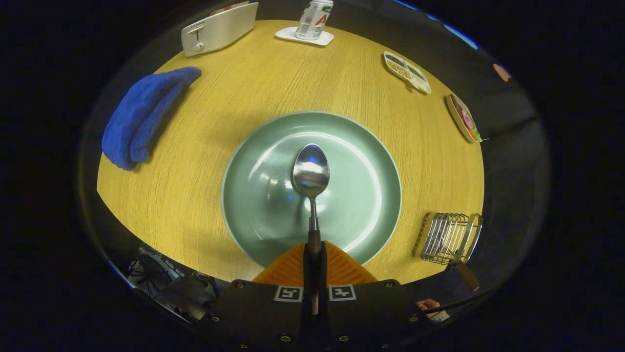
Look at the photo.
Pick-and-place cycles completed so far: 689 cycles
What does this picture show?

A gripper's wide-angle view of a wooden table with a spoon over a green plate, surrounded by a blue cloth, a can, a wire basket and a few other items.

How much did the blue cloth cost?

I can't tell its price from the photo.

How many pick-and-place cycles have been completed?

689 cycles

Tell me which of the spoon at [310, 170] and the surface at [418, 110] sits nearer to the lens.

The spoon at [310, 170]

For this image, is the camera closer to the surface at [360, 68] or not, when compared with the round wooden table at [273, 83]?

No

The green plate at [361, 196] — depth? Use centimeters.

Approximately 18.7cm

